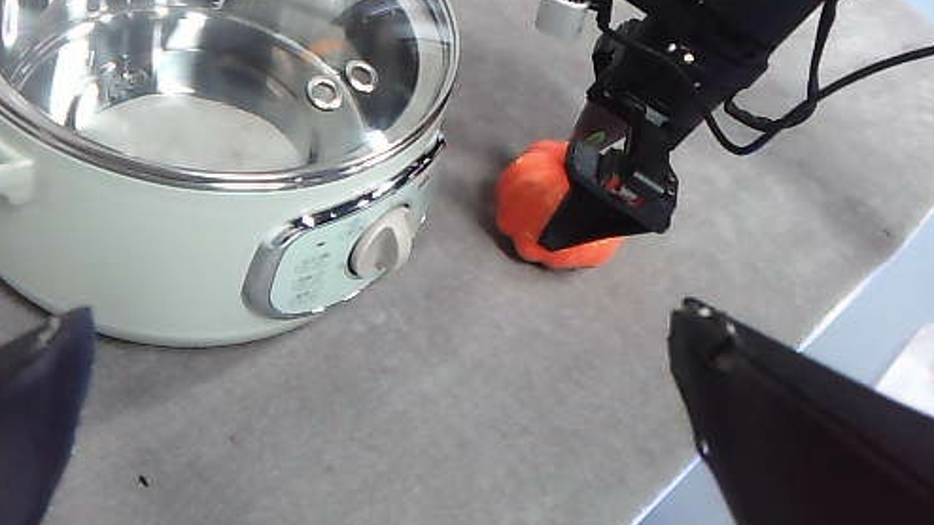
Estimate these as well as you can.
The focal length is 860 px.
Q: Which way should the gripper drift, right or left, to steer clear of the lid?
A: right
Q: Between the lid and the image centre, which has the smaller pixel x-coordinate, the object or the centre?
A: the object
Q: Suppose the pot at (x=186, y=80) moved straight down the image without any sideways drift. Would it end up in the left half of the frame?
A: yes
